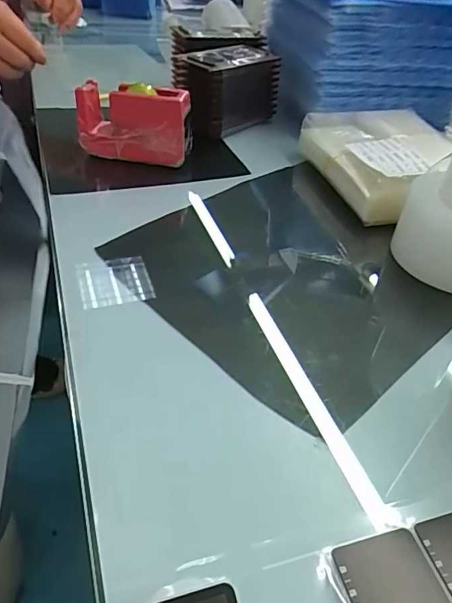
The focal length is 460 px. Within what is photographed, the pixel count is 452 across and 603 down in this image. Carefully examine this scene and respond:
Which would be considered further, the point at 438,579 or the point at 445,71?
the point at 445,71

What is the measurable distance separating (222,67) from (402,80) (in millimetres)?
255

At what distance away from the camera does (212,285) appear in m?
1.878

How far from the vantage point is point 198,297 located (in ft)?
5.871

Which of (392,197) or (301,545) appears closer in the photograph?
(301,545)

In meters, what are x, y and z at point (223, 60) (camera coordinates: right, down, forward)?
(-0.002, -0.321, 0.617)

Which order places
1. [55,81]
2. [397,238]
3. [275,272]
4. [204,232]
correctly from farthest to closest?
1. [275,272]
2. [204,232]
3. [55,81]
4. [397,238]

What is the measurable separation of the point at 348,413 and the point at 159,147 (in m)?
0.407

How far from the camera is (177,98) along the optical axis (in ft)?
1.767

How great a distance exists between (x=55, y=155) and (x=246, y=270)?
117.5 centimetres

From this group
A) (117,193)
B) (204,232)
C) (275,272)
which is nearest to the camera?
(117,193)

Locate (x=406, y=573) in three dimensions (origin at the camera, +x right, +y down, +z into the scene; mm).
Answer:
(96, 145, 239)

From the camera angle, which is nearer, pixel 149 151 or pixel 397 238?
pixel 397 238

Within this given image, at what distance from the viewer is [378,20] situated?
585 mm

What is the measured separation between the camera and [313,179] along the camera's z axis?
646 millimetres

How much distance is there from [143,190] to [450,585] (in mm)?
481

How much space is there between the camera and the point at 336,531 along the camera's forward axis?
0.252m

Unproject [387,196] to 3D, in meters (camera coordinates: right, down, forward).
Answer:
(0.174, -0.113, 0.489)

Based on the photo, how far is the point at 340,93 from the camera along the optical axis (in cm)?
64.7

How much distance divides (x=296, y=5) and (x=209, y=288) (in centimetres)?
125.7

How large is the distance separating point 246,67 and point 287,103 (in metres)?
0.092

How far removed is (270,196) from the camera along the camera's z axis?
90.8 centimetres

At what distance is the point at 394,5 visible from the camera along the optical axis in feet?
1.887
